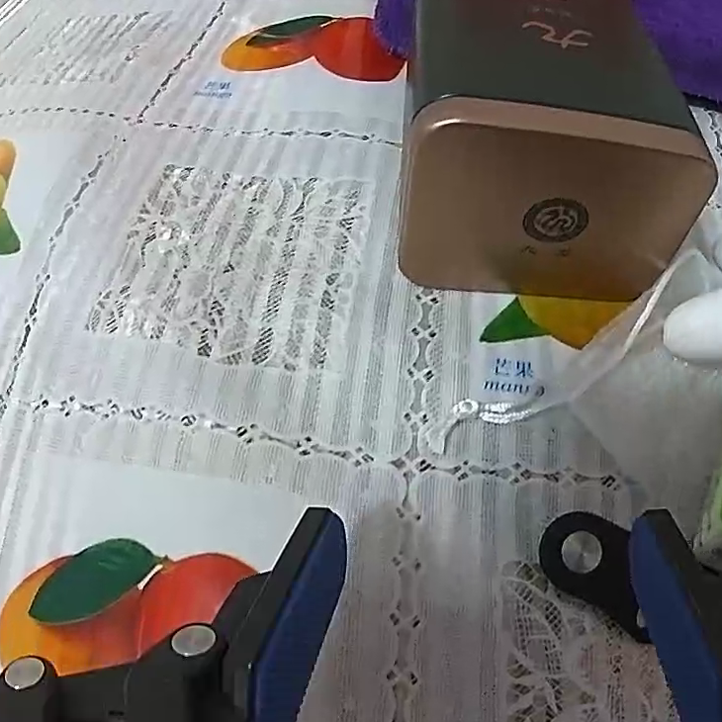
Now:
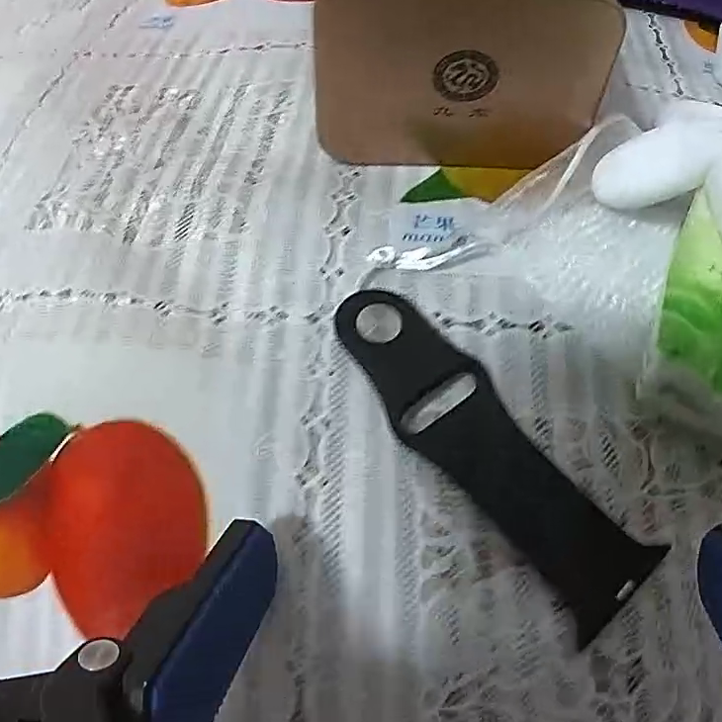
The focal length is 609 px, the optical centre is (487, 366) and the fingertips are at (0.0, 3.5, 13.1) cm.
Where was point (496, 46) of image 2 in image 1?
[590, 196]
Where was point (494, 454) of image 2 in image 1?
[570, 601]
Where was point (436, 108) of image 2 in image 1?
[523, 247]
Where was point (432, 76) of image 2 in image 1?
[524, 220]
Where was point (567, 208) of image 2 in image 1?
[639, 356]
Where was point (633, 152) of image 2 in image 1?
[707, 312]
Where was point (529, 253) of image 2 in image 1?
[603, 409]
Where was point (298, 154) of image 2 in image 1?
[374, 273]
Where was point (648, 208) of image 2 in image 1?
[713, 362]
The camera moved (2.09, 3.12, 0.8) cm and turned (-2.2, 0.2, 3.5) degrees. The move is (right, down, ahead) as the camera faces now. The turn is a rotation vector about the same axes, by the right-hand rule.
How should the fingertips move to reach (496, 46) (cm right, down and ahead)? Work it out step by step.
Same point in image 1: (590, 196)
Lens distortion: too large to triangulate
Depth ≈ 14.3 cm
Right of the camera ≈ 0.3 cm
Down from the camera ≈ -8.3 cm
Offset = (right, down, depth) − fingertips = (0.3, -8.3, 14.3) − (0.0, 3.5, 13.1) = (0.3, -11.8, 1.2) cm
Between the fingers? no
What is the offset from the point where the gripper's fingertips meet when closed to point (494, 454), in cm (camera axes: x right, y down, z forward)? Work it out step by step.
Same point in image 1: (570, 601)
Lens distortion: too large to triangulate
Depth ≈ 13.2 cm
Right of the camera = (x − centre x) × depth ÷ focal length = (494 − 487) × 13.2 ÷ 609 = 0.2 cm
Down from the camera = (y − centre y) × depth ÷ focal length = (454 − 366) × 13.2 ÷ 609 = 1.9 cm
Offset = (right, down, depth) − fingertips = (0.2, 1.9, 13.2) − (0.0, 3.5, 13.1) = (0.2, -1.6, 0.1) cm
Between the fingers? maybe
